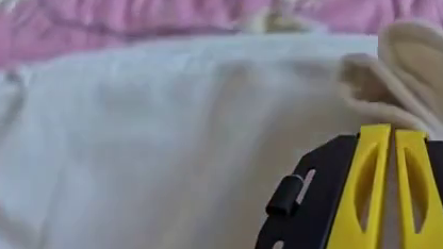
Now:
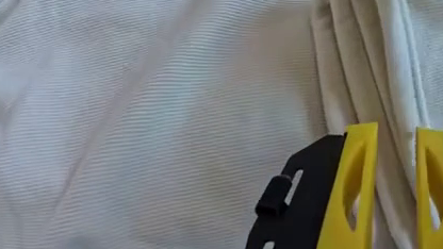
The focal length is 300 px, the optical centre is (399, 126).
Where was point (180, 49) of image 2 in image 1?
[208, 188]
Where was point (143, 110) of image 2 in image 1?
[185, 246]
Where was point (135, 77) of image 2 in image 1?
[169, 215]
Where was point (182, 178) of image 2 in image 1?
out of view
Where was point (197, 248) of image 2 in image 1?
out of view
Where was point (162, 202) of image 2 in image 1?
out of view
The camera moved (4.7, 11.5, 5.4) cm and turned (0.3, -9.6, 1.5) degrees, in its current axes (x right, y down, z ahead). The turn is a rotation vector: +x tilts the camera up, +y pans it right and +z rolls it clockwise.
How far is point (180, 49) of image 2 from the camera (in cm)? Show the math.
Match in image 1: (208, 188)
Lens distortion: too large to triangulate
Estimated depth ≈ 18.8 cm
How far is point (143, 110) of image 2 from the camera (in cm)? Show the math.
Match in image 1: (185, 246)
Lens distortion: too large to triangulate
Estimated depth ≈ 16.8 cm
